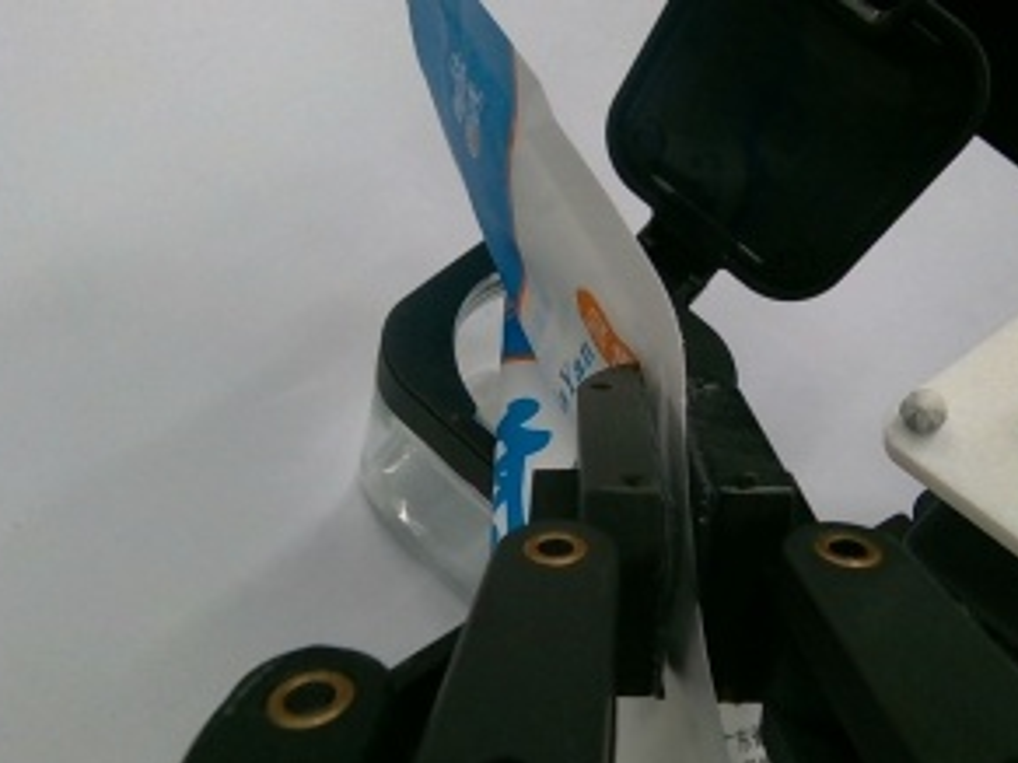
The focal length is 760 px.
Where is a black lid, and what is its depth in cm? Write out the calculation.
Position in the image: (795, 113)
Edges: (610, 148), (960, 148)
Size in pixels = 960 - 610 = 350 px
Real size ≈ 8.3 cm
Depth = focal length * real size / size in pixels = 760 * 8.3 / 350 = 18.0 cm
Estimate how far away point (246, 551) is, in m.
0.215
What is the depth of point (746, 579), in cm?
8.3
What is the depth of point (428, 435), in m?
0.169
